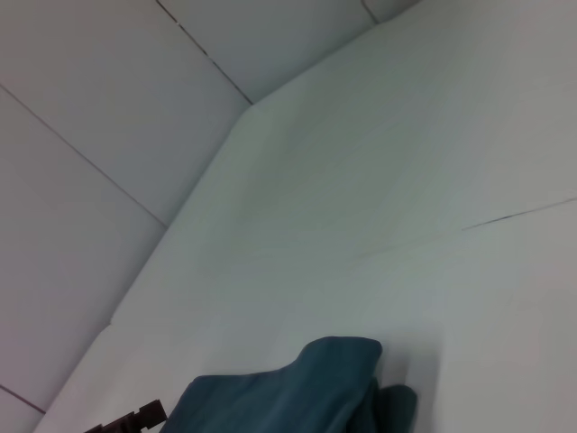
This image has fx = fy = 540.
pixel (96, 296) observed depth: 37.3in.
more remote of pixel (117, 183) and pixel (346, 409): Pixel (117, 183).
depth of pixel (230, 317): 24.7in.
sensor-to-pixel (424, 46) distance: 30.3in.
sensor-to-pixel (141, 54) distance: 42.8in.
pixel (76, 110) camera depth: 38.6in.
